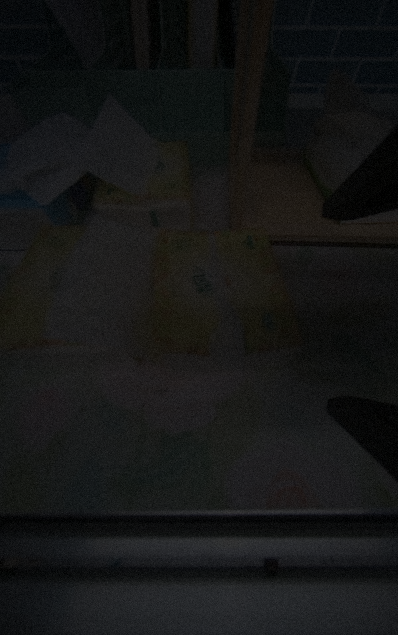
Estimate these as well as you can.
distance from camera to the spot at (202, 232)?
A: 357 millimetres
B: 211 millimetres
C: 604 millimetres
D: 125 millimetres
B: 211 millimetres
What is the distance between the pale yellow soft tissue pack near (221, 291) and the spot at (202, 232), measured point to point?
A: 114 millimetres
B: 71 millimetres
B: 71 millimetres
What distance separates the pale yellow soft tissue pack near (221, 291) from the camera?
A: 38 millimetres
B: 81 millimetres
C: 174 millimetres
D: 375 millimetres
C: 174 millimetres
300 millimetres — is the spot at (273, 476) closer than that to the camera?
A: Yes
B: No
A: Yes
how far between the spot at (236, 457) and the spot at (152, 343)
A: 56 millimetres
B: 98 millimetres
B: 98 millimetres
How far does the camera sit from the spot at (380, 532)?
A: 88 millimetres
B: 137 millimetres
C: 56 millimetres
B: 137 millimetres
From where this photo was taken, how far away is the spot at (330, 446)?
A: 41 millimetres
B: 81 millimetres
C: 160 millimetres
C: 160 millimetres
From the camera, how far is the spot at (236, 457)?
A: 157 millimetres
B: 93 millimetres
A: 157 millimetres
